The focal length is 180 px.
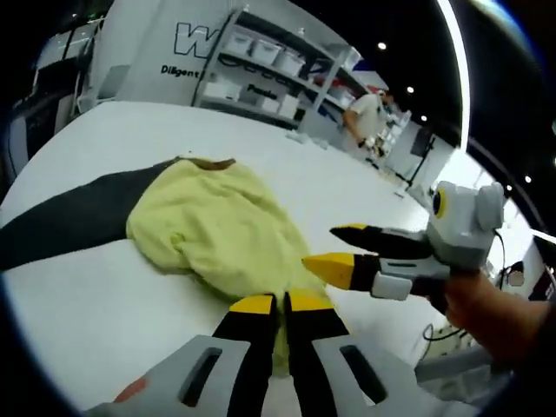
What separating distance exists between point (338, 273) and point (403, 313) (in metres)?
0.252

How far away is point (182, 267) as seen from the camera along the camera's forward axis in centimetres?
17.3

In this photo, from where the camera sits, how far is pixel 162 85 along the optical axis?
1584mm

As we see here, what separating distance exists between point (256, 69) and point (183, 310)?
283.5 centimetres

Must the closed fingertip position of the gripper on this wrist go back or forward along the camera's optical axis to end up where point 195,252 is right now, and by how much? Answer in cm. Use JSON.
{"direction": "forward", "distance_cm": 4.9}

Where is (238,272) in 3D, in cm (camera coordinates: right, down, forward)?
(-3.6, 5.4, 14.4)

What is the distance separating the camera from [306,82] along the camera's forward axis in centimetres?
194.7

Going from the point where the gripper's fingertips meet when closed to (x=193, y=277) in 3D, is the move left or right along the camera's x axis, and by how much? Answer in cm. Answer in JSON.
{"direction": "left", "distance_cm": 9.4}

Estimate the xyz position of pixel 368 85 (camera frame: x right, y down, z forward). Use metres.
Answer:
(1.935, -2.716, 3.121)

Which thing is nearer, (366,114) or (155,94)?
(366,114)

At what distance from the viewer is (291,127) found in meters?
2.788

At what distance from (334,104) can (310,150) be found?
2355 mm

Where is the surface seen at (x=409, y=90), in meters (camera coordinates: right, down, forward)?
(3.002, -2.743, 2.897)

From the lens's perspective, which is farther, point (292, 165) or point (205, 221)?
point (292, 165)

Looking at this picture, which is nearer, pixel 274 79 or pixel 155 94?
pixel 155 94

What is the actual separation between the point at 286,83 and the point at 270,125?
2024mm

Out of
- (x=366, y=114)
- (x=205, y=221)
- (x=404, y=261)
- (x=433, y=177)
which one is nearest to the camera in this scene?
(x=404, y=261)

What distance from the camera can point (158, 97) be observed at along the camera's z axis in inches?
65.50

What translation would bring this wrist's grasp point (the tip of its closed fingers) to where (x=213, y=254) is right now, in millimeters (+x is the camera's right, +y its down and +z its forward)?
(-67, -3, 49)

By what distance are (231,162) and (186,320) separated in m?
0.303

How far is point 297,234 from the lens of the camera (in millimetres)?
288

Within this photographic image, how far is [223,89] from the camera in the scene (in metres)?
1.672

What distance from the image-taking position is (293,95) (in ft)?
8.681

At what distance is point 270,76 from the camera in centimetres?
225.9

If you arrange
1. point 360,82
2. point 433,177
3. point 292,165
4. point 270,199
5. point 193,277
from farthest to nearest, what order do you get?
point 433,177
point 360,82
point 292,165
point 270,199
point 193,277

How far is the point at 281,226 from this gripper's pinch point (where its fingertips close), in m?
0.162
